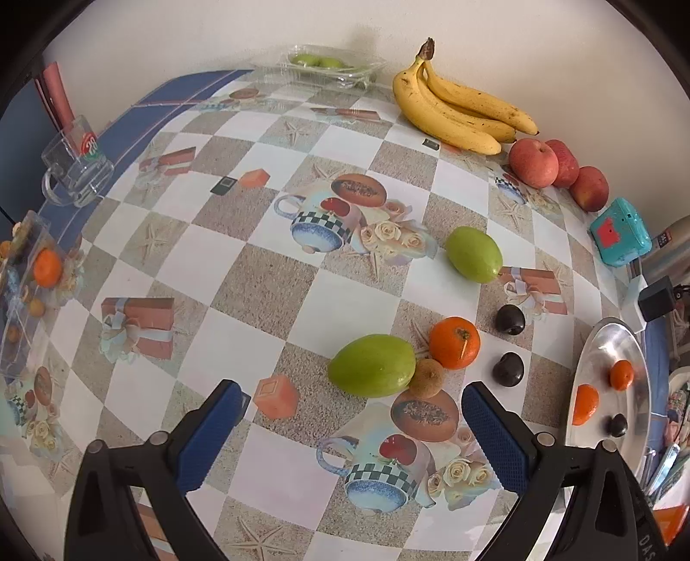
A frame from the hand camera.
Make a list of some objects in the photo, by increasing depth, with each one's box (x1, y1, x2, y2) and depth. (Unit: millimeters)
1. green oval fruit: [328, 334, 416, 397], 147 mm
2. small brown round fruit: [408, 359, 445, 399], 157 mm
3. red apple: [379, 434, 417, 465], 159 mm
4. green oval fruit: [445, 226, 503, 283], 185 mm
5. red apple: [508, 139, 558, 189], 239 mm
6. yellow banana bunch: [393, 43, 501, 155], 260 mm

